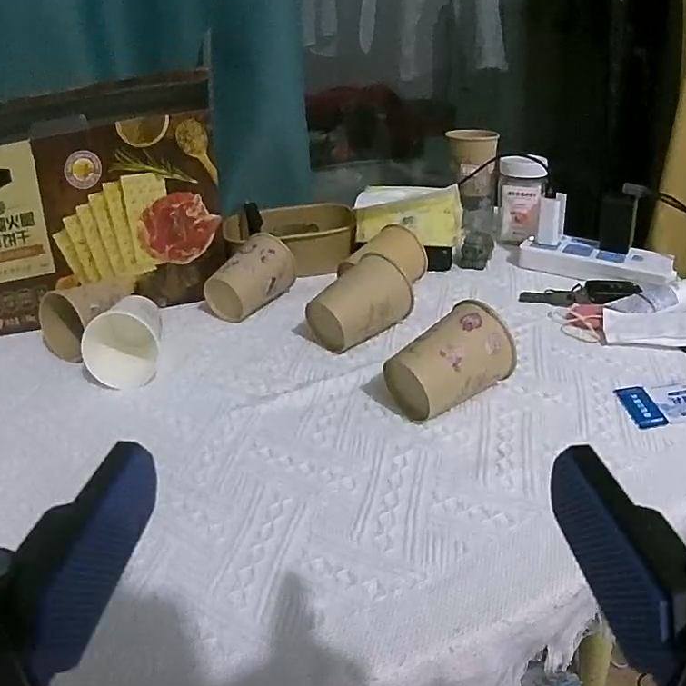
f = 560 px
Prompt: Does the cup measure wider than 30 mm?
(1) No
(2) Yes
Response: 2

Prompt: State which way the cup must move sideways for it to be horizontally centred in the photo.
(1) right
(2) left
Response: 2

